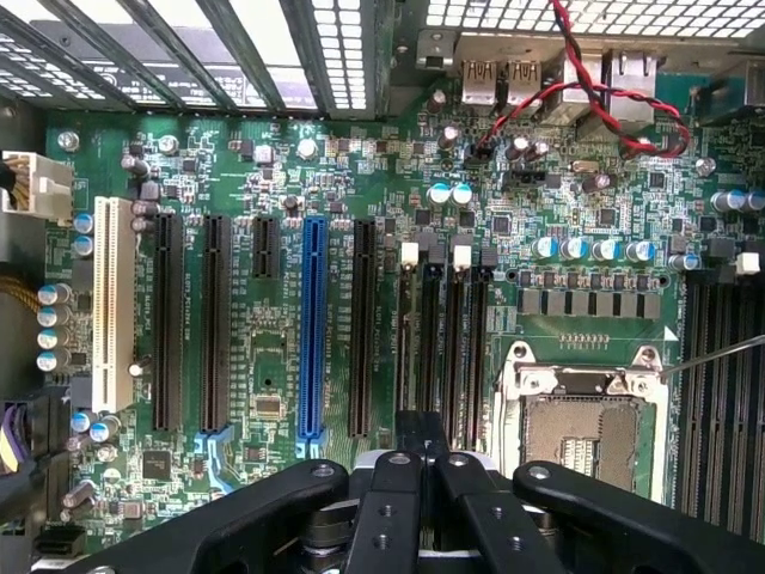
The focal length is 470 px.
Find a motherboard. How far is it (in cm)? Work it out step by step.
Position in the image: (293, 281)
Opposite edges: (67, 332), (683, 285)
Apparent span = sqrt((683 - 67)^2 + (332 - 285)^2) = 618 px
Actual span ≈ 26.5 cm
Distance = focal length * actual span / apparent span = 470 * 26.5 / 618 = 20.2 cm
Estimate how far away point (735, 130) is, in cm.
20.2
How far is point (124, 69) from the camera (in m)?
0.157
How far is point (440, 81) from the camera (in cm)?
19.6
